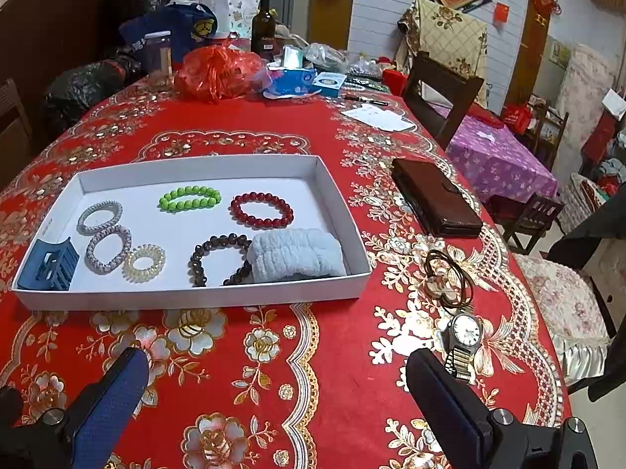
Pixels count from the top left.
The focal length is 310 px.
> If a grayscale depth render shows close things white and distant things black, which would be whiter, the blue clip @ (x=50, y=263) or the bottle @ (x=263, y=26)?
The blue clip
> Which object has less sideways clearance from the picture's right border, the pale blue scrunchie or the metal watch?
The metal watch
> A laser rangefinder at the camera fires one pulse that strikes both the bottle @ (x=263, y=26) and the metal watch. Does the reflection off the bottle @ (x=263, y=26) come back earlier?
No
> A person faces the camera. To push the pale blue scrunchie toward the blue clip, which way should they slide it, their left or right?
Right
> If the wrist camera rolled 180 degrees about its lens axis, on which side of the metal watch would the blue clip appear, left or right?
Right
